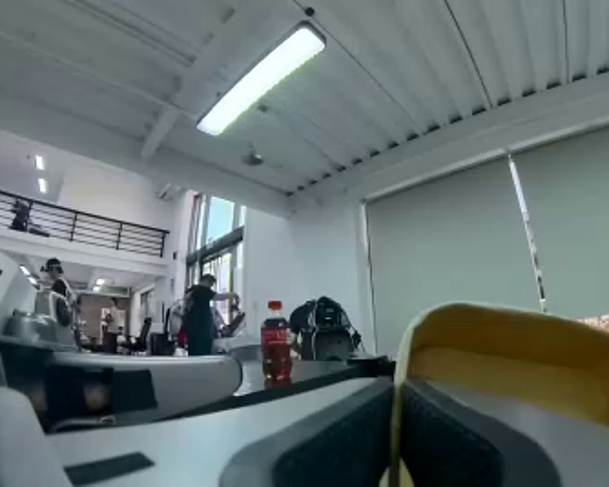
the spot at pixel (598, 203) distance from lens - 1.38 meters
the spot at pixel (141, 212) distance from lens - 8.05 meters
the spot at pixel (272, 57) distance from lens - 1.45 meters
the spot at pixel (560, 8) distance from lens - 0.94 meters
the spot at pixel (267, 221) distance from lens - 4.48 meters
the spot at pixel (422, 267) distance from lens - 2.59 meters
